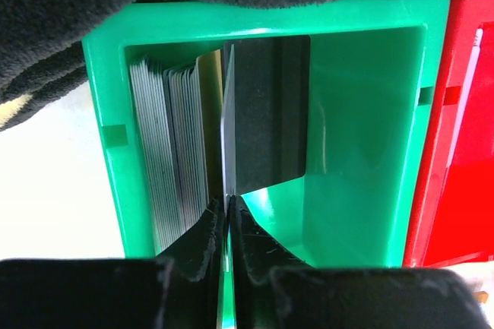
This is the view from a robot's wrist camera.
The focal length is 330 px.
How far away from the fingertips is the glossy red bin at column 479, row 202, in millimetres?
192 millimeters
